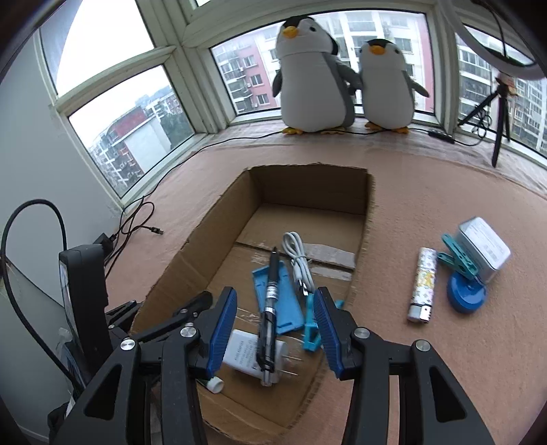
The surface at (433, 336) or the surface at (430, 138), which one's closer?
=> The surface at (433, 336).
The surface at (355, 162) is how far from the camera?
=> 32.6 cm.
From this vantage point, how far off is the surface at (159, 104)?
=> 50.3 cm.
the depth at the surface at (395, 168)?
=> 29.1 cm.
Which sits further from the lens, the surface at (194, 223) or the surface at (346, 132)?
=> The surface at (346, 132).
